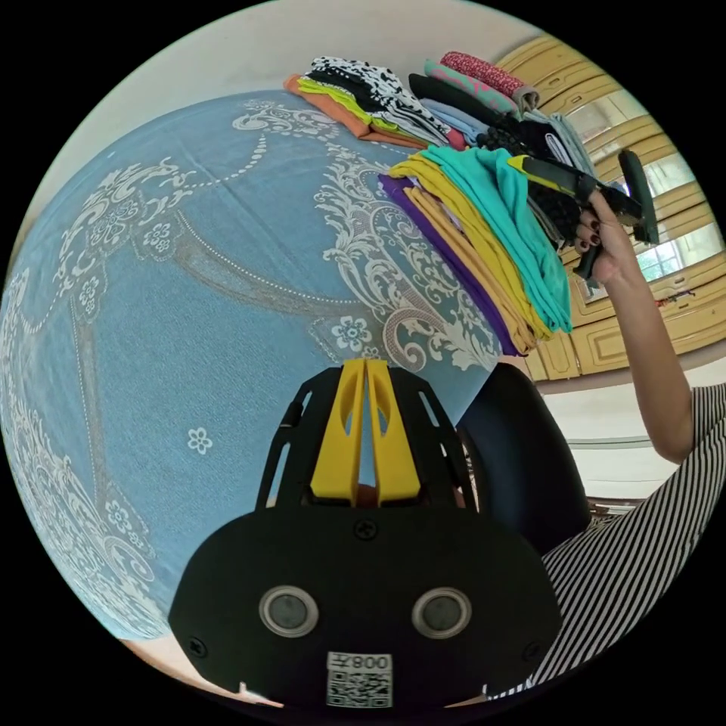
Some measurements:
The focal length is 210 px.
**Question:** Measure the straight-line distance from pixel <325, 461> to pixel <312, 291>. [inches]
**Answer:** approx. 8.5in

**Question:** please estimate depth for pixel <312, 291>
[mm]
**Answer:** approx. 239mm

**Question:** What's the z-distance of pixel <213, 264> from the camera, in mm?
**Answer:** approx. 196mm

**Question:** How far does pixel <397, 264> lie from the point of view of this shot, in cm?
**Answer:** approx. 29.6cm

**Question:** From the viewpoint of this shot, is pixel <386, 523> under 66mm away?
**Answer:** yes

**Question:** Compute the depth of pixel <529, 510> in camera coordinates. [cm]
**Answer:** approx. 25.0cm

